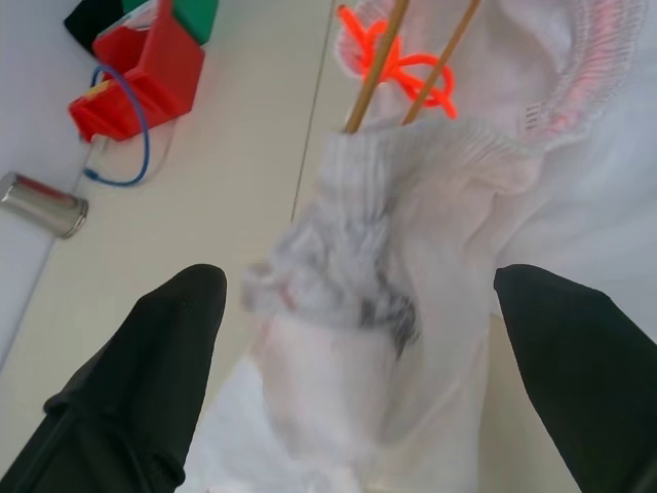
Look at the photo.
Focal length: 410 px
Query: the camera and the spot at (168, 103) more than 100 cm apart? Yes or no?
Result: no
Query: the camera and the spot at (92, 226) more than 30 cm apart? Yes or no?
Result: yes
Query: the camera and the spot at (168, 150) more than 70 cm apart? Yes or no?
Result: no
Query: the camera and the spot at (215, 88) more than 60 cm apart? Yes or no?
Result: no
Query: the camera and the spot at (127, 117) more than 110 cm apart? Yes or no?
Result: no
Query: the camera and the spot at (162, 120) more than 30 cm apart? Yes or no?
Result: yes
Query: Quick one: depth of the spot at (24, 336), in cm?
Result: The depth of the spot at (24, 336) is 49.5 cm.
